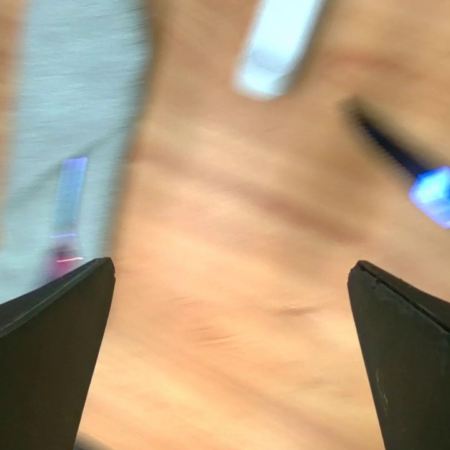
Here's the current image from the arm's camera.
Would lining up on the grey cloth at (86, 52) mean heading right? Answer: no
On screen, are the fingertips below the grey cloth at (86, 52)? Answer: yes
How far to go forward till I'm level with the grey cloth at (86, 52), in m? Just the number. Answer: 0.165
